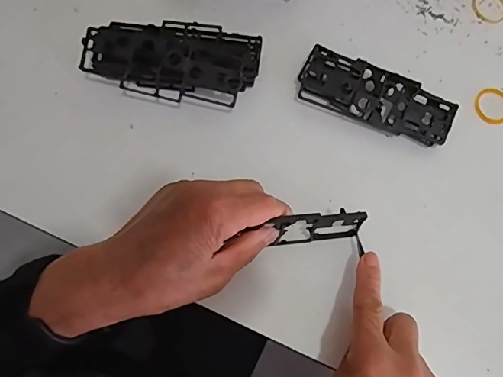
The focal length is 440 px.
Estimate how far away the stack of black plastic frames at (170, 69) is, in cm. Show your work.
Endpoints: (81, 50), (258, 71)
True size ≈ 14.2 cm
Apparent size = √((258 − 81)² + (71 − 50)²) = 178 px
Depth = focal length × true size ÷ apparent size = 440 × 14.2 ÷ 178 = 35.1 cm
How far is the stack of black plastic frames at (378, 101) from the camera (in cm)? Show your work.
Endpoints: (301, 68), (451, 126)
True size ≈ 13.0 cm
Apparent size = √((451 − 301)² + (126 − 68)²) = 161 px
Depth = focal length × true size ÷ apparent size = 440 × 13.0 ÷ 161 = 35.5 cm
